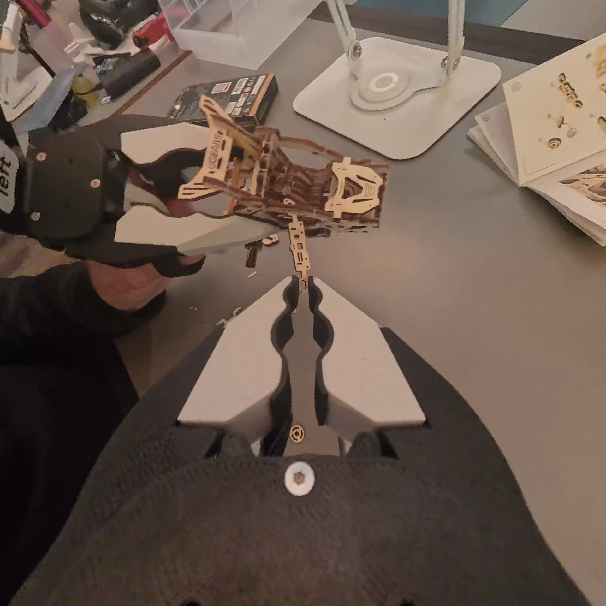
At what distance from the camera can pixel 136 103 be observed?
0.526 meters

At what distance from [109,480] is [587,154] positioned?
15.28 inches

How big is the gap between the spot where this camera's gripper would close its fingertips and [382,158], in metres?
0.235

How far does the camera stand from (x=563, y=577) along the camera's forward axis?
0.042m

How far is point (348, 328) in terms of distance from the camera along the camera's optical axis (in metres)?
0.094

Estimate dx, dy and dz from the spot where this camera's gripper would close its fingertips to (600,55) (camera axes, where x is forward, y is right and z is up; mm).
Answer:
(55, 242, 187)

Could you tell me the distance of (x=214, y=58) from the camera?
491 mm

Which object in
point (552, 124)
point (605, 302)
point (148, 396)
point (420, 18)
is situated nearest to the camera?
point (148, 396)

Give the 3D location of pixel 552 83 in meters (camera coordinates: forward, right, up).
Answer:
(0.214, 0.210, 0.185)

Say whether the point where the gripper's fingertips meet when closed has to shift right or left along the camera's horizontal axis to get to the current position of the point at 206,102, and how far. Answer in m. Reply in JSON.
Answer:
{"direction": "left", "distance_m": 0.052}

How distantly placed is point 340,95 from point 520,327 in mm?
367

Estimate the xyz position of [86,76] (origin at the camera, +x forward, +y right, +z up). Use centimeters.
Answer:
(59.4, -50.6, 52.9)

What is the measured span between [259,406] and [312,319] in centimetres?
18.7

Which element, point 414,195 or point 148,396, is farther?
point 414,195

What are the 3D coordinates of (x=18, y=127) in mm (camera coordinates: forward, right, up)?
(659, -736, 455)

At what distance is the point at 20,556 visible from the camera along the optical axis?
16.7cm

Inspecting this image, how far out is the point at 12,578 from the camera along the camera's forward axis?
161mm

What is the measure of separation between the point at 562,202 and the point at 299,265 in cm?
23.1

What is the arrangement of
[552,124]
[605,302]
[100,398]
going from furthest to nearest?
[100,398] → [552,124] → [605,302]

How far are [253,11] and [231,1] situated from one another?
0.043 m

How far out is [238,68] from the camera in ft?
1.530

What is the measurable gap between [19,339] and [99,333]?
7.2 cm

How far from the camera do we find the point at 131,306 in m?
0.253

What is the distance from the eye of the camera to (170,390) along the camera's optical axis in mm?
71

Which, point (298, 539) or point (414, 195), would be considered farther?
point (414, 195)

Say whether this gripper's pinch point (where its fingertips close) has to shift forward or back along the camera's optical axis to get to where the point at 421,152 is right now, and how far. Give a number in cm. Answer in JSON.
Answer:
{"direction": "forward", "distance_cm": 13.1}

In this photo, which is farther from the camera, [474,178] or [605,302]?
[474,178]
